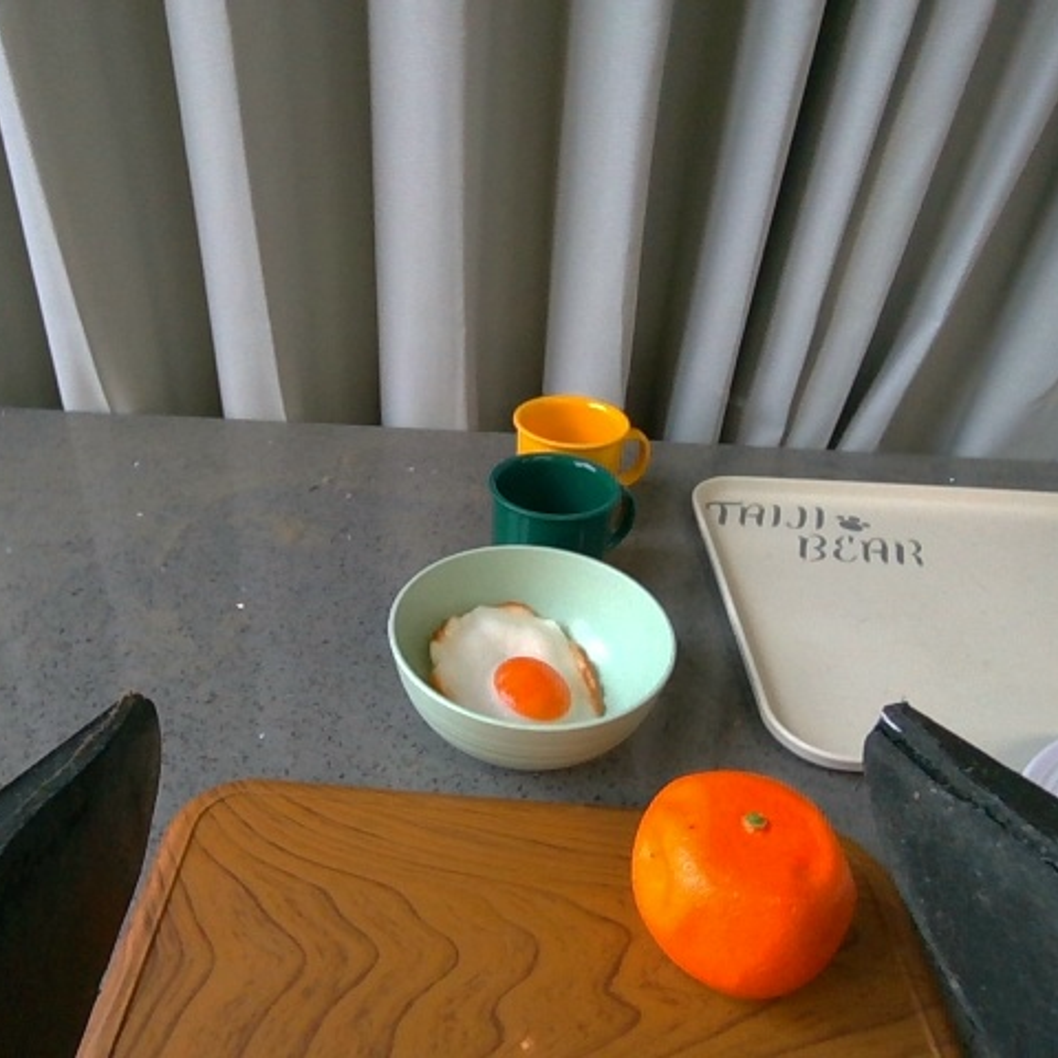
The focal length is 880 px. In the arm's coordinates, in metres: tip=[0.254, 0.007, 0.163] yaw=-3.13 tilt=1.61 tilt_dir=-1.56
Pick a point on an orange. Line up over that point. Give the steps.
Orange: at (741, 880)
Going straight down, the gripper lands: below the image
Offset right in the image ≈ 0.095 m
Offset up in the image ≈ 0.113 m
Image right, in the arm's axes = (cos(yaw), sin(yaw)) = (cos(-3.13), sin(-3.13)) = (-1.000, -0.012)
Image up, in the arm's axes = (-sin(yaw), cos(yaw)) = (0.012, -1.000)
Move = offset right * image right + offset up * image up = 0.095 * (-1.000, -0.012) + 0.113 * (0.012, -1.000) = (-0.094, -0.114) m
Goal = tip + move = (0.254, 0.007) + (-0.094, -0.114) = (0.160, -0.107) m
Length of the move = sqrt((-0.094)^2 + (-0.114)^2) = 0.148 m
Lined up already (within 0.02 m)? 0.148 >= 0.02, so no
